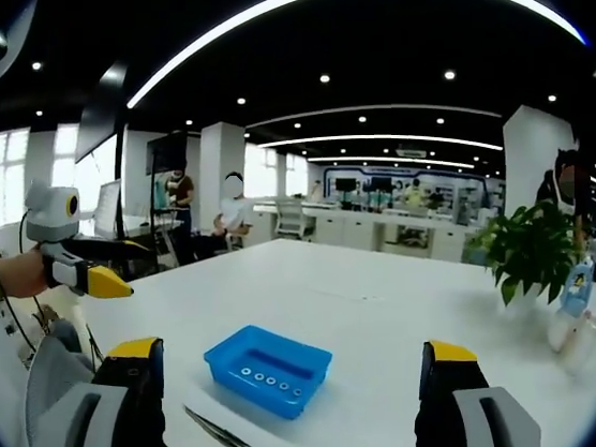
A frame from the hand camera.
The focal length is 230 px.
Taking the spot at pixel column 457, row 324 as the reference, the spot at pixel column 289, row 232 is farther away by 2.9 metres.
The spot at pixel column 443, row 375 and the spot at pixel column 457, row 324 are 0.5 metres apart.
The distance from the camera to the spot at pixel column 222, row 239 is 2.3 metres.
Measured from the camera, the spot at pixel column 444, row 226 is 2.4 metres away.
Between the spot at pixel column 443, row 375 and the spot at pixel column 239, row 163, the one more in the foreground is the spot at pixel column 443, row 375.
The distance from the camera to the spot at pixel column 178, row 357 comes out to 0.3 metres.
